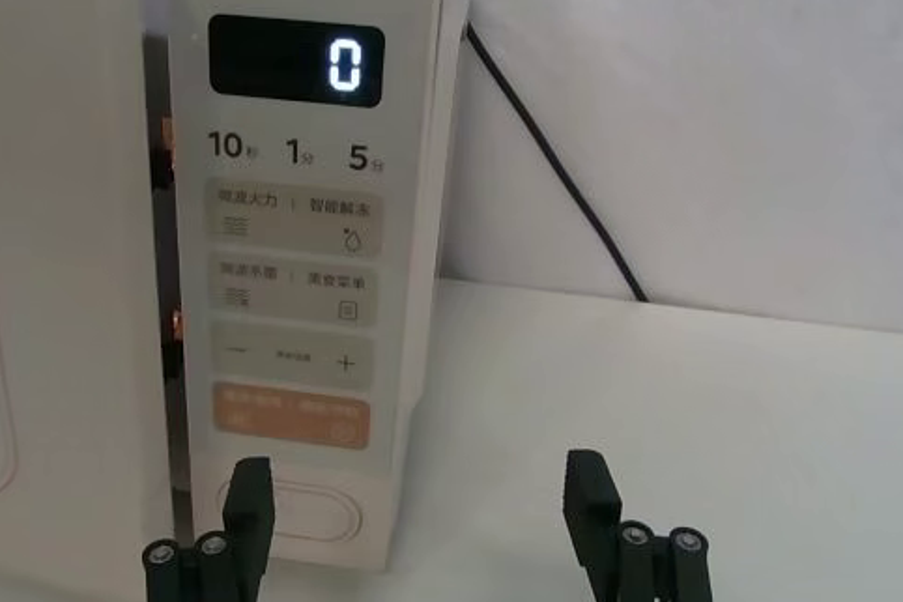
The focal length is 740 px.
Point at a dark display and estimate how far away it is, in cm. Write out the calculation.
Location: (262, 58)
Opposite edges: (209, 53), (383, 68)
Size in the image = sqrt((383 - 209)^2 + (68 - 53)^2) = 175 px
Physical size ≈ 5.4 cm
Depth = focal length * physical size / size in the image = 740 * 5.4 / 175 = 22.8 cm
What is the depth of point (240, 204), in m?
0.24
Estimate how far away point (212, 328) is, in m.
0.27
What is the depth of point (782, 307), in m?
0.55
